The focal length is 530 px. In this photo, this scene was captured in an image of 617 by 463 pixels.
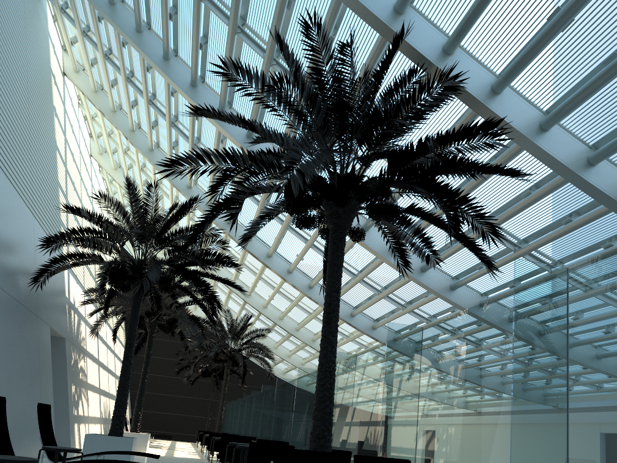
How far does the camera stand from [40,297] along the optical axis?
508 inches

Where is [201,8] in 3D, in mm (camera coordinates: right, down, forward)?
(-2248, -4571, 12207)

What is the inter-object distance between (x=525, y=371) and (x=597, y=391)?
53 centimetres

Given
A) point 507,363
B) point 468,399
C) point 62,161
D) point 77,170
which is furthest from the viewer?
point 77,170

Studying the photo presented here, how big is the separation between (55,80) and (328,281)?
1498cm

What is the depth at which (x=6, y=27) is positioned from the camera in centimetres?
1293

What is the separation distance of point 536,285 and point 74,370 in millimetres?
15462

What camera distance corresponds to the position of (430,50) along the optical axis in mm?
8760

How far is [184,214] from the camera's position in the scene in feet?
45.4

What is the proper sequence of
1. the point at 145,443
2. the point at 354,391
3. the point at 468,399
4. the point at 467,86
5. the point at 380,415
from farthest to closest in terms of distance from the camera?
the point at 145,443 → the point at 354,391 → the point at 467,86 → the point at 380,415 → the point at 468,399

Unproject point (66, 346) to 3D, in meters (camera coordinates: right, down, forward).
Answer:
(-7.15, 3.34, 15.36)

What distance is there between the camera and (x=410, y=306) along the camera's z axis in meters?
16.7

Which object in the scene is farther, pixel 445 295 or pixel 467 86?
pixel 445 295

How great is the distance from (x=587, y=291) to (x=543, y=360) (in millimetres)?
653

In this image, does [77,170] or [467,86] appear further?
[77,170]

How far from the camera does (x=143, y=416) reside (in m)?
33.8

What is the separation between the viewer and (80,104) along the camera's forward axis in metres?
23.6

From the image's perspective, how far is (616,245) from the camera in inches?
399

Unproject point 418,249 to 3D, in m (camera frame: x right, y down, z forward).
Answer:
(1.97, 0.33, 9.66)

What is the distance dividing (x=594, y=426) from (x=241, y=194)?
459cm

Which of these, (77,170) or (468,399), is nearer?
(468,399)

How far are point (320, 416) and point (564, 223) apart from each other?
21.2ft

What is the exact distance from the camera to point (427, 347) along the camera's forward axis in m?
6.90
